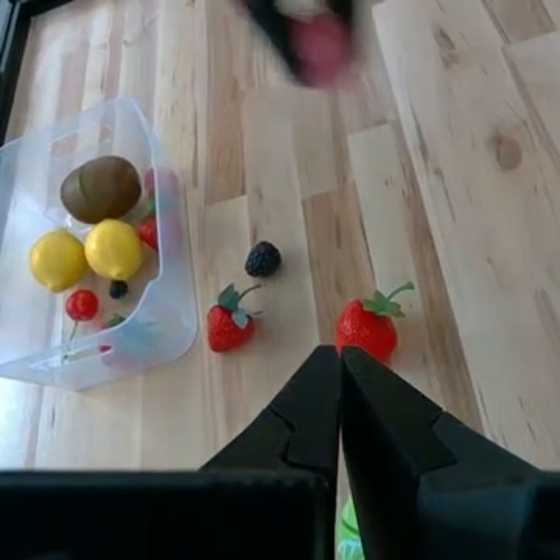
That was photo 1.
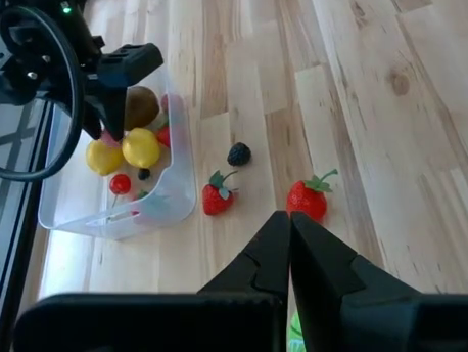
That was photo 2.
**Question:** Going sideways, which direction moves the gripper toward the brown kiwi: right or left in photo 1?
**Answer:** left

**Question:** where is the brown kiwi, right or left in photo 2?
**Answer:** left

